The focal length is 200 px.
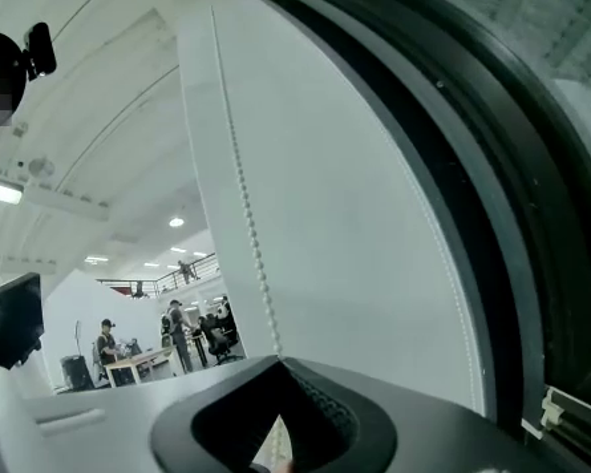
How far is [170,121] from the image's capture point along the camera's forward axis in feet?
4.35

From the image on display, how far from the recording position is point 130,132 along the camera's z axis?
1215 mm

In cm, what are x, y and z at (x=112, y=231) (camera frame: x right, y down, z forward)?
(-202.0, -12.1, 174.9)

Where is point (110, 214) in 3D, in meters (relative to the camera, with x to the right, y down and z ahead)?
(-1.952, -0.303, 1.679)

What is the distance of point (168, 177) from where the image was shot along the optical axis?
1670 millimetres

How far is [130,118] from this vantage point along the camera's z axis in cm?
112.5

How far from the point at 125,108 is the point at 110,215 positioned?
122.1cm

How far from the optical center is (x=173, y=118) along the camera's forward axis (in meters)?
1.32

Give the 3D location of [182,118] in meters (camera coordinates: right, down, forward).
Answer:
(-0.859, -0.947, 1.358)

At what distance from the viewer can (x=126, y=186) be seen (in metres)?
1.64

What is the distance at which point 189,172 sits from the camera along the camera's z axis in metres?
1.67

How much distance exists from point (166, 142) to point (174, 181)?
35.5 cm

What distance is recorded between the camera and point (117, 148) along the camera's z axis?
1.26 m

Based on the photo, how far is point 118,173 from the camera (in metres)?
1.46
